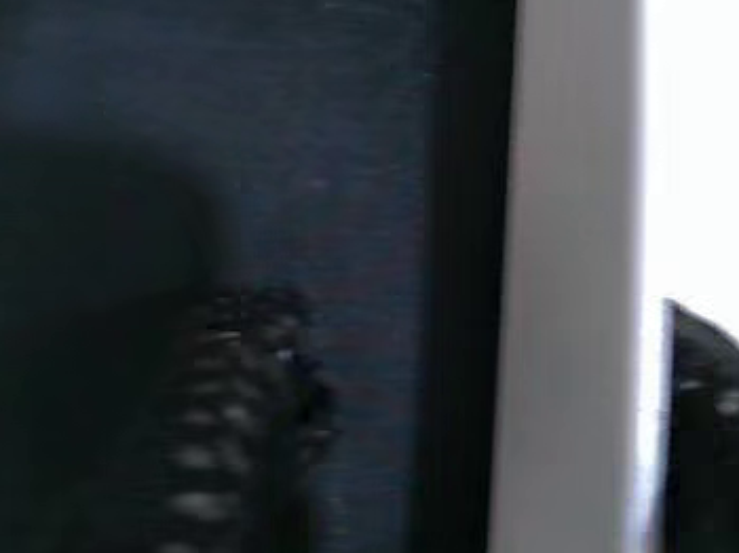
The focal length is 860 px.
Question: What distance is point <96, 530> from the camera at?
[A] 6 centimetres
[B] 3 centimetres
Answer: A

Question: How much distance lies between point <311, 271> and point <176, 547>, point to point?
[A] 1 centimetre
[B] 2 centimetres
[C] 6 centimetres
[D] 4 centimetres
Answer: C

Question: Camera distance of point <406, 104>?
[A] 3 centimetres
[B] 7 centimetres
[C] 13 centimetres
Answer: C

